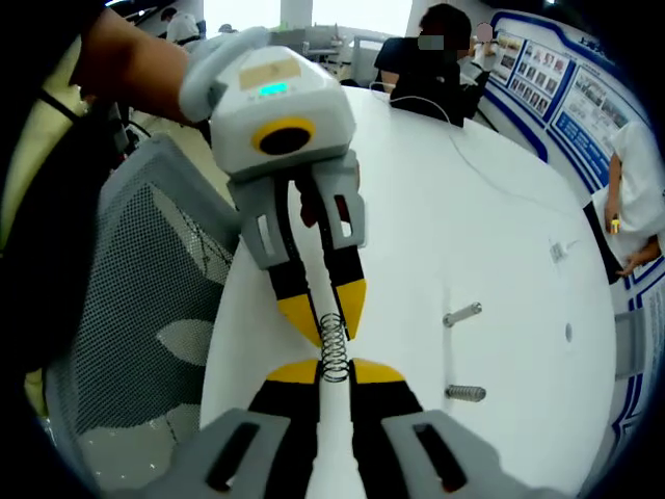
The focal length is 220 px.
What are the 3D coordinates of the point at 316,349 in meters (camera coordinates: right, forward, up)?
(-0.020, 0.206, -0.094)

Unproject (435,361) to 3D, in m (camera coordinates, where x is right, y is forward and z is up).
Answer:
(0.111, 0.207, -0.117)

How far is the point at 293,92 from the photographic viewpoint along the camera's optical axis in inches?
2.56

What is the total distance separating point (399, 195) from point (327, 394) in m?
0.28

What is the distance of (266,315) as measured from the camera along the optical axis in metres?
0.22

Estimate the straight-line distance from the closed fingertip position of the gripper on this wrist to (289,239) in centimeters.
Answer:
8.3

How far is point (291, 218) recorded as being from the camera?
0.909ft

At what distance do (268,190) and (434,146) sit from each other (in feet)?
1.41

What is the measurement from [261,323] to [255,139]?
186 millimetres

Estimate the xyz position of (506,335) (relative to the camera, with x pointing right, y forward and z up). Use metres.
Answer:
(0.237, 0.222, -0.110)

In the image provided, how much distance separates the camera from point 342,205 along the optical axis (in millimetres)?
139

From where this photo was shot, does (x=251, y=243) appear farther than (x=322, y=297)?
No

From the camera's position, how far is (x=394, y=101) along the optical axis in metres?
0.47

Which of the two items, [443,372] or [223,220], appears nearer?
[443,372]

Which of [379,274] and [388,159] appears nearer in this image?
[379,274]

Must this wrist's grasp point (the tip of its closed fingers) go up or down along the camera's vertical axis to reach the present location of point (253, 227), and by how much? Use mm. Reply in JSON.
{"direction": "up", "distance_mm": 80}

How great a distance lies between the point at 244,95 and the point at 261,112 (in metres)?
0.01

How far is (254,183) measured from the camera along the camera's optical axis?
0.13 m

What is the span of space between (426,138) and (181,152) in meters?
0.47

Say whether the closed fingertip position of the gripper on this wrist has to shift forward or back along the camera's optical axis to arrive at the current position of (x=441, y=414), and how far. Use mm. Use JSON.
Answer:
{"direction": "back", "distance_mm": 75}

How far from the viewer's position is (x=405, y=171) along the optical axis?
1.131 ft

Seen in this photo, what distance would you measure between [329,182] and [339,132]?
41mm

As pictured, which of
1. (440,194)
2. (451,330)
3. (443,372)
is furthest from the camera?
(440,194)

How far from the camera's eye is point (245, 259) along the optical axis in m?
0.24

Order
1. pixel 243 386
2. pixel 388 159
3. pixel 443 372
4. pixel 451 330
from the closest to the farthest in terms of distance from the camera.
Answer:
pixel 243 386
pixel 443 372
pixel 451 330
pixel 388 159

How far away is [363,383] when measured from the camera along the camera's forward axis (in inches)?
3.11

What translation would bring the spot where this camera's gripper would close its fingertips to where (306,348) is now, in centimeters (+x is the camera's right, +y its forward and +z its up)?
(-3.5, 8.0, -3.1)
